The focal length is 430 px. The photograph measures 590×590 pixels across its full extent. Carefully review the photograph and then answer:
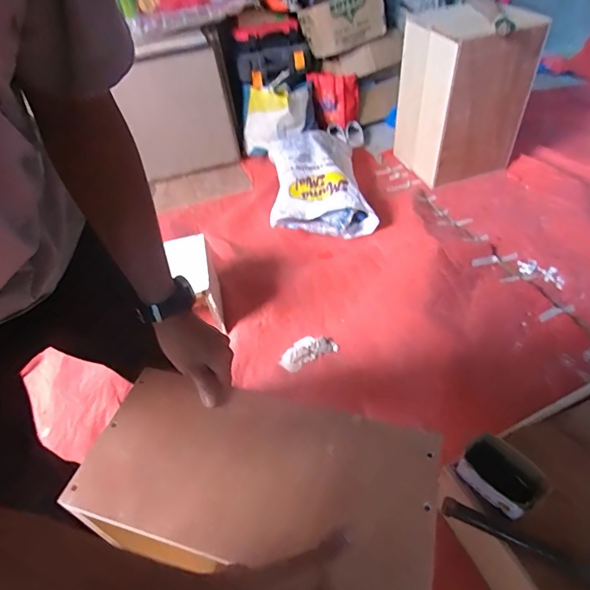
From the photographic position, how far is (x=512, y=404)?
1210 millimetres

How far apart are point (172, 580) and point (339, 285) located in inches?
49.79

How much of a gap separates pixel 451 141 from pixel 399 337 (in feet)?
3.543

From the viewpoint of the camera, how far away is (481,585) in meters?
0.894

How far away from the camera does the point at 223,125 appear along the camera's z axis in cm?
216.6

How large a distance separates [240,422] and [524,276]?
1385 mm

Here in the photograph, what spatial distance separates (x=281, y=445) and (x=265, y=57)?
2.135m

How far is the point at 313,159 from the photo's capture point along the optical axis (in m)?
1.793

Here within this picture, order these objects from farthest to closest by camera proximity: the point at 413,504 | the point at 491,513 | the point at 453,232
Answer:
the point at 453,232
the point at 491,513
the point at 413,504

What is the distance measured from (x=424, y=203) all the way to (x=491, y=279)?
478mm

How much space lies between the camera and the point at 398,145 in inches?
83.29

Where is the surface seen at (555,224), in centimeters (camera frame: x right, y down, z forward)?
(106.4, -29.0, 174.4)

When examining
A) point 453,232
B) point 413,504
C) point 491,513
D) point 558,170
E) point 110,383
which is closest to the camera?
point 413,504

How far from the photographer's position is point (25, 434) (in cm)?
57.8

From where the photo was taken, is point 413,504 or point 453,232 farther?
point 453,232

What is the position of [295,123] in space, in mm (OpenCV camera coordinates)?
(4, -844, 2102)

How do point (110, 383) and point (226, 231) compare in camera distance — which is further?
point (226, 231)

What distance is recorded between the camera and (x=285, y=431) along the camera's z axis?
1.742 ft

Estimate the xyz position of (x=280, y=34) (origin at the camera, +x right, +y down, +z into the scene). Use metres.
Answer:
(-0.070, -1.267, 2.076)

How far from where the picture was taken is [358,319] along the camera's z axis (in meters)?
1.427

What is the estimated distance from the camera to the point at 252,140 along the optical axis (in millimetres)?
2268

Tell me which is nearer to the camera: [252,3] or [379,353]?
[379,353]

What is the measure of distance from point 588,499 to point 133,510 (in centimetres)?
88.5
